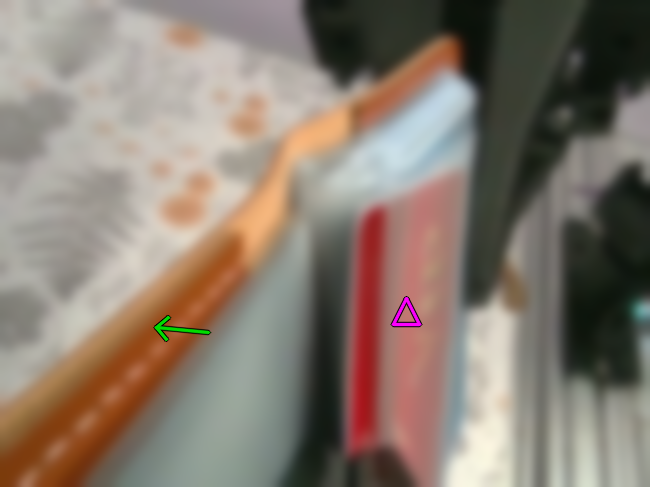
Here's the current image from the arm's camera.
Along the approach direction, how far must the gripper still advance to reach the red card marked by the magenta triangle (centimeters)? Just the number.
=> 1.8
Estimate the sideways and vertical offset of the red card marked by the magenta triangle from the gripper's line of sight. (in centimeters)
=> right by 0.9; up by 1.9
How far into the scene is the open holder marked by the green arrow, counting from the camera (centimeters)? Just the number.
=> 6.0
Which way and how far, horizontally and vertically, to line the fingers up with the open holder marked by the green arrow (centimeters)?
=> left by 1.9; up by 4.0
